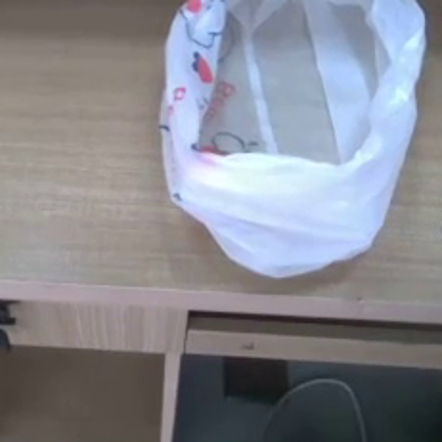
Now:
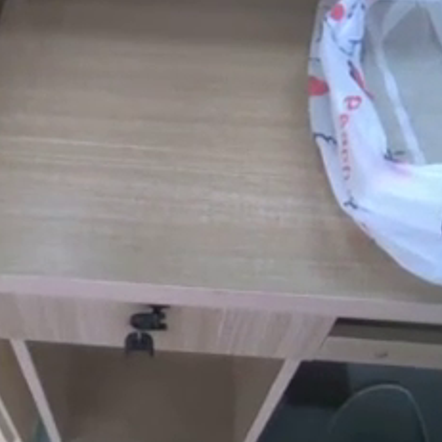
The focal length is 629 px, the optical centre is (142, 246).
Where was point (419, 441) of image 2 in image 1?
[355, 434]
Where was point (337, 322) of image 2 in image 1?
[189, 315]
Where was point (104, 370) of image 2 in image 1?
[34, 368]
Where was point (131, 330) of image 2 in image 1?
out of view
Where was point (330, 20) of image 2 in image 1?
[186, 12]
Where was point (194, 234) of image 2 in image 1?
[34, 228]
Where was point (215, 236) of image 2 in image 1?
[55, 229]
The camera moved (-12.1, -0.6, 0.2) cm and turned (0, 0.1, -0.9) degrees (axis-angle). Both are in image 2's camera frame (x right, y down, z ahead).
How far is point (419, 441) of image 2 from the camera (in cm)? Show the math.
Match in image 1: (355, 434)
Lens distortion: small
Without the rotation = (355, 434) rotated by (0, -0.1, 0.9) degrees = (351, 437)
Parallax in x = 351 - 419 = -68 px
Pixels from centre = 351 - 142 = 209 px
Depth = (focal length * move right - pixels from centre * move ahead) / parallax = (629 * (-12.1) - 209 * 0.2) / (-68) = (-7610.9 - 41.8) / (-68) = -7652.7 / (-68) = 112.5 cm
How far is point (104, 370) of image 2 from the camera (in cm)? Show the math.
Match in image 1: (34, 368)
Lens distortion: small
Without the rotation = (34, 368) rotated by (0, -0.1, 0.9) degrees = (31, 366)
Parallax in x = 31 - 104 = -73 px
Pixels from centre = 31 - 142 = -111 px
Depth = (focal length * move right - pixels from centre * move ahead) / parallax = (629 * (-12.1) - (-111) * 0.2) / (-73) = (-7610.9 - (-22.2)) / (-73) = -7588.7 / (-73) = 104.0 cm
